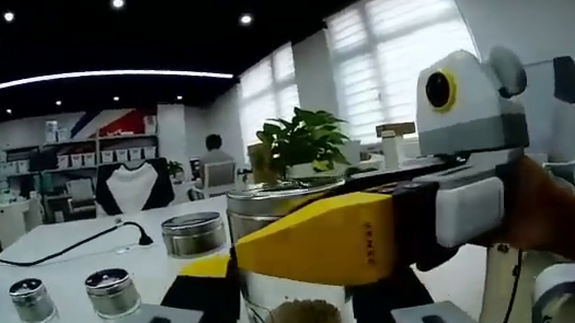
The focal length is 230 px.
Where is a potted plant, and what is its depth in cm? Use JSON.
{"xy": [303, 145], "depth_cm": 88.2}
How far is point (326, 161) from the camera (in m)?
0.932
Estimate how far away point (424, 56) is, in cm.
188.4
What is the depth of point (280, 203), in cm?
8.0
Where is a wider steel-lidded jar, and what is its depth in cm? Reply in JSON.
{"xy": [301, 322], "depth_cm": 8.3}
